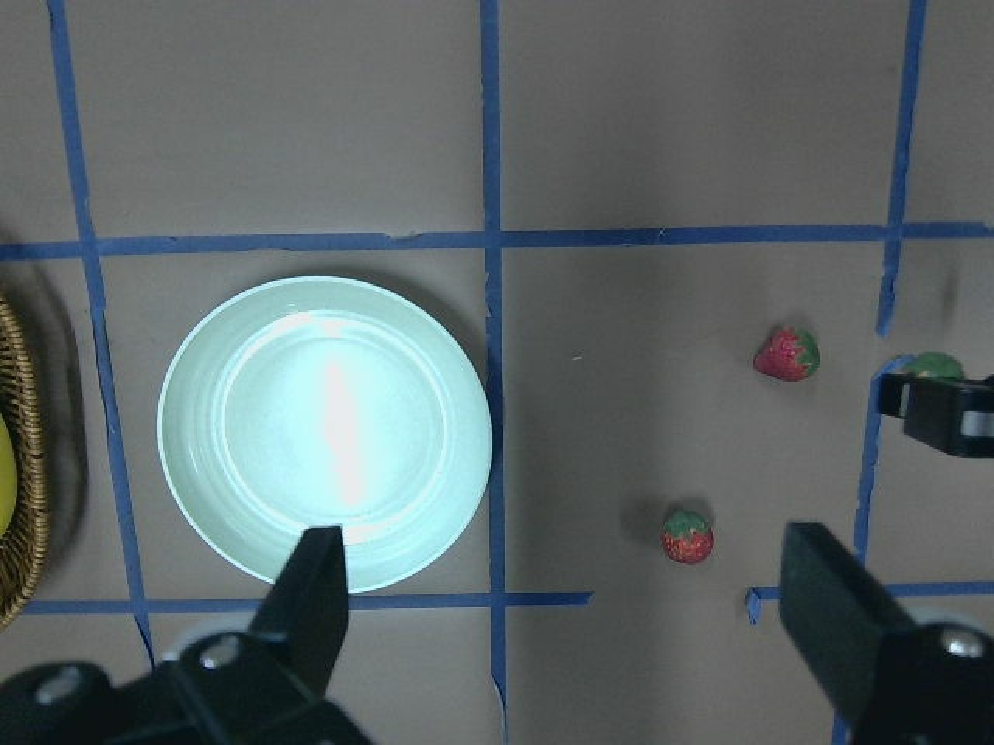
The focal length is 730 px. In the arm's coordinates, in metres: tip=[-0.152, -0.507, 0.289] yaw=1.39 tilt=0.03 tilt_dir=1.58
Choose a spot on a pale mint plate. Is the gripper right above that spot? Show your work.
Pale mint plate: at (322, 404)
Where the gripper would land: (525, 338)
Error right in the image ≈ -0.124 m
Error up in the image ≈ -0.037 m
Image right, in the arm's axes = (cos(yaw), sin(yaw)) = (cos(1.39), sin(1.39)) = (0.180, 0.984)
Image up, in the arm's axes = (-sin(yaw), cos(yaw)) = (-0.984, 0.180)
Move = error right * image right + error up * image up = -0.124 * (0.180, 0.984) + (-0.037) * (-0.984, 0.180) = (0.014, -0.129) m
New position = tip + move = (-0.152, -0.507) + (0.014, -0.129) = (-0.138, -0.636) m
Length of the move = sqrt(0.014^2 + (-0.129)^2) = 0.130 m
Lined up (within 0.02 m)? 0.130 >= 0.02, so no
